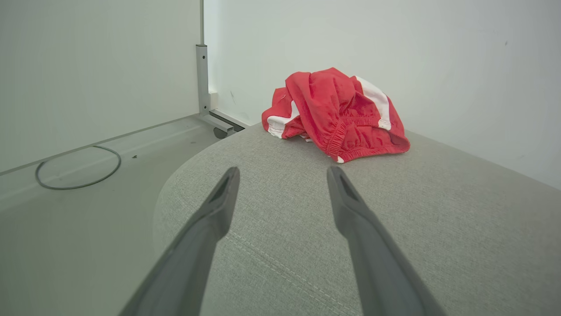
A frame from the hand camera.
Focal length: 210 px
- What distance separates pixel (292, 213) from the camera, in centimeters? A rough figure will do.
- 26 centimeters from the camera.
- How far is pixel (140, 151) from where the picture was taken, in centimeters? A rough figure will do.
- I'd estimate 85 centimeters.
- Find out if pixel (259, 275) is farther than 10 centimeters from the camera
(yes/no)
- Yes
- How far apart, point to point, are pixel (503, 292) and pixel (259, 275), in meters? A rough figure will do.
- The distance is about 0.25 meters.
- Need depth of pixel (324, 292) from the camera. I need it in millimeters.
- It's about 204 millimeters away.
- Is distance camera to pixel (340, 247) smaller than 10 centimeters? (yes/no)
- No
